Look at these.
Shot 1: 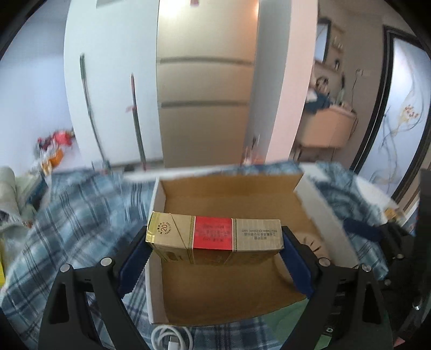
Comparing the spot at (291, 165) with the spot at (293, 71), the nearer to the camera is the spot at (291, 165).
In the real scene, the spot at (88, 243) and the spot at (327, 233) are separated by 0.331 meters, point to point.
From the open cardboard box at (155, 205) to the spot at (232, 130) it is 0.866 meters.
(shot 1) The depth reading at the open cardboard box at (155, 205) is 0.190 meters.
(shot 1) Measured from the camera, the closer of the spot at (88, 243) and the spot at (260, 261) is the spot at (260, 261).
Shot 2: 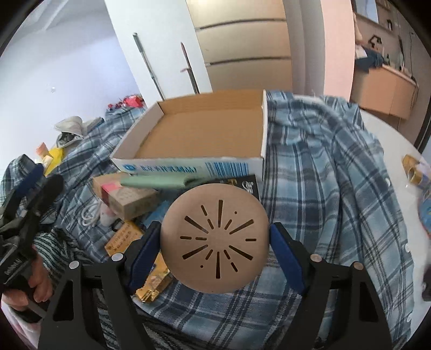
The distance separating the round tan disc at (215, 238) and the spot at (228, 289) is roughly 0.038 meters.
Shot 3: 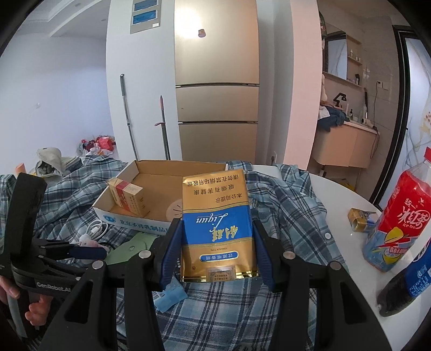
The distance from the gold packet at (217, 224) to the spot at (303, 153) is 1.294 meters.
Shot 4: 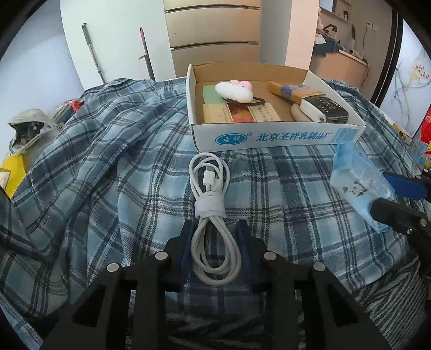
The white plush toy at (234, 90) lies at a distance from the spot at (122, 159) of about 0.144 meters.
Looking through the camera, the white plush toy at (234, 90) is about 0.164 meters away.
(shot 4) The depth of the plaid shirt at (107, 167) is 0.143 meters.
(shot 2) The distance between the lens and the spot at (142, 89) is 1.504 meters.
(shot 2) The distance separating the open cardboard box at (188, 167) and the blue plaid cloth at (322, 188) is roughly 0.167 meters.
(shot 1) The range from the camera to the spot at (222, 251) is 0.091 meters.
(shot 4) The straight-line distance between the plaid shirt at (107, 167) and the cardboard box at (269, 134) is 0.168 meters.
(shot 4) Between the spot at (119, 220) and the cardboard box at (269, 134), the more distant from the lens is the cardboard box at (269, 134).
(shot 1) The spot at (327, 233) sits 0.195 meters from the camera.
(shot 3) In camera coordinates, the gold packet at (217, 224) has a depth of 0.112 meters.
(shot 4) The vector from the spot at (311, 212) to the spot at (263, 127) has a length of 0.092 meters.
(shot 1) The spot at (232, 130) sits 0.966 meters from the camera.
